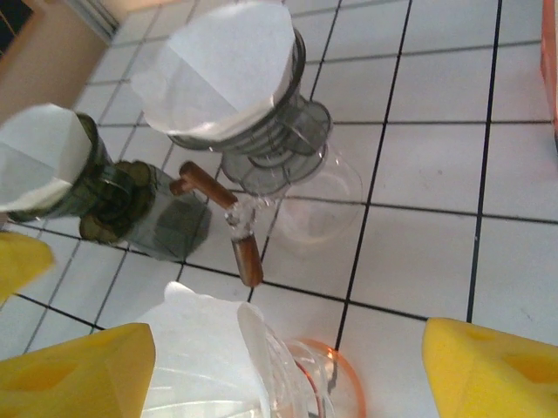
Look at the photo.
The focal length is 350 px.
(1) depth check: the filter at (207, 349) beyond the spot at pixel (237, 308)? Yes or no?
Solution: Yes.
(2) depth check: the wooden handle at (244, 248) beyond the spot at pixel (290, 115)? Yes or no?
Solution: Yes.
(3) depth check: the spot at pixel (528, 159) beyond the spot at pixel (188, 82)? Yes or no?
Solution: Yes.
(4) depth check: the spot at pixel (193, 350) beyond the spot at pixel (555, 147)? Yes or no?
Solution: No.
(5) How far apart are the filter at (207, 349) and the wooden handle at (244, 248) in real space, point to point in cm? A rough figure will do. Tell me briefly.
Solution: Straight line: 11 cm.
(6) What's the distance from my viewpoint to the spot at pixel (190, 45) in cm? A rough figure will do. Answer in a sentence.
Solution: I'd estimate 23 cm.
